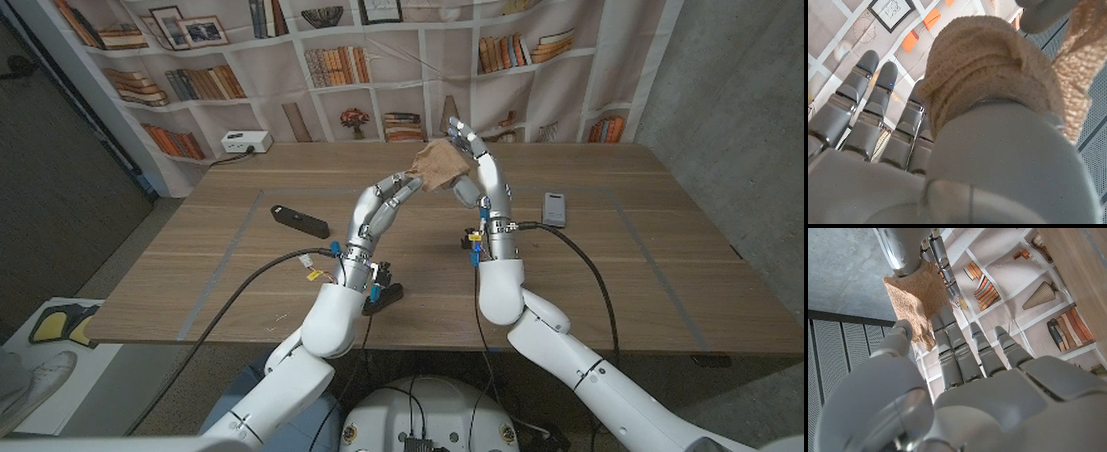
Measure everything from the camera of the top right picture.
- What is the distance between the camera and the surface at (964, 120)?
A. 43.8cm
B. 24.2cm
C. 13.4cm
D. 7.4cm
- D
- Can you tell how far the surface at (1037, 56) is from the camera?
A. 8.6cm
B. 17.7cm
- A
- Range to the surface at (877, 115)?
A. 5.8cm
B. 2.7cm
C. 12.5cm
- C
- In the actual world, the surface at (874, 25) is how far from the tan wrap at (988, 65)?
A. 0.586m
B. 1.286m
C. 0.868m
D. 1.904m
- A
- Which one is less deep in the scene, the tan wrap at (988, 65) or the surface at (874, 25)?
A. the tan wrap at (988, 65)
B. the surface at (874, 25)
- A
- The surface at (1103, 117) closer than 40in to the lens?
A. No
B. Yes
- A
